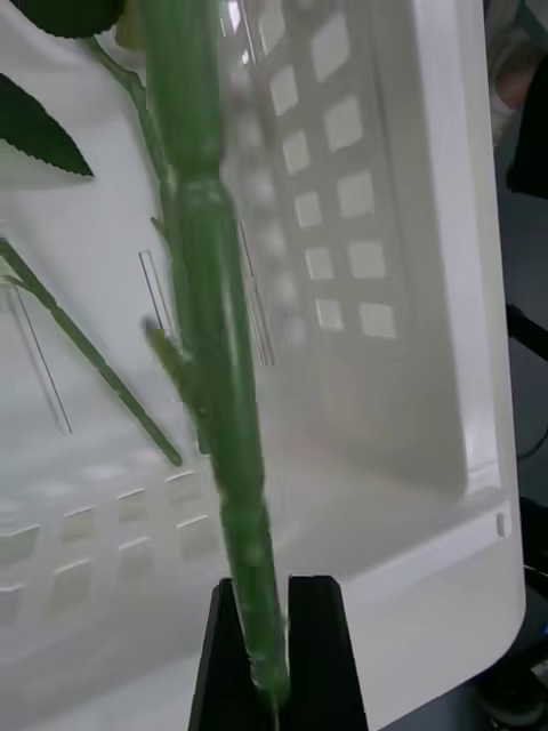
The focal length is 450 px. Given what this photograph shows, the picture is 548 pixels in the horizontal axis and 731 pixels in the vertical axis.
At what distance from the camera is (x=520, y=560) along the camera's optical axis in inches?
13.73

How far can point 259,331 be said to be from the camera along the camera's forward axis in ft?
0.771

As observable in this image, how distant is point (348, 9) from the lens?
0.144 meters

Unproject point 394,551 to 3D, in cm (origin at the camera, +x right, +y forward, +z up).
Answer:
(4.4, 15.7, -6.5)

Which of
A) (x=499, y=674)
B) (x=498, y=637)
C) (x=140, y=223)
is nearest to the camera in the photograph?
(x=140, y=223)

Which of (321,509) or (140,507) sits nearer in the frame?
(321,509)

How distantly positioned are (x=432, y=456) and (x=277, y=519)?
6.7 centimetres

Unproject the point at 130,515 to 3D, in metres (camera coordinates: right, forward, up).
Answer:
(-0.063, 0.205, -0.068)

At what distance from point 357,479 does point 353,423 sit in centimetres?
3.2

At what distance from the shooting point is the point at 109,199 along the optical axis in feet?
0.653

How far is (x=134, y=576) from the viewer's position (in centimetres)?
17.0

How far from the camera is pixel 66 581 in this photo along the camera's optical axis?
17.3 cm

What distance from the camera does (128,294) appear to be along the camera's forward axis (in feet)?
0.688

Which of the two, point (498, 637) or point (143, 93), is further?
point (498, 637)

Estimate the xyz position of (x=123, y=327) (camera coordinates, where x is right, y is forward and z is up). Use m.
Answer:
(-0.068, 0.212, 0.019)

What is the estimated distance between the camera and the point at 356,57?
14.7cm

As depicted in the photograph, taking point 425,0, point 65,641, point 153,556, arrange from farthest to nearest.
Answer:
point 153,556
point 65,641
point 425,0

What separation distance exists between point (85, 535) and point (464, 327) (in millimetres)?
178

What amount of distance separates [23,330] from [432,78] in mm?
185

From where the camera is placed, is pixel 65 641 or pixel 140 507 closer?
pixel 65 641

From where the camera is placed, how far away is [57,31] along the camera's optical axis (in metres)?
0.168

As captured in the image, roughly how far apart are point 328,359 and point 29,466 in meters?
0.155

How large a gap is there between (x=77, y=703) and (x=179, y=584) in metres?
0.045
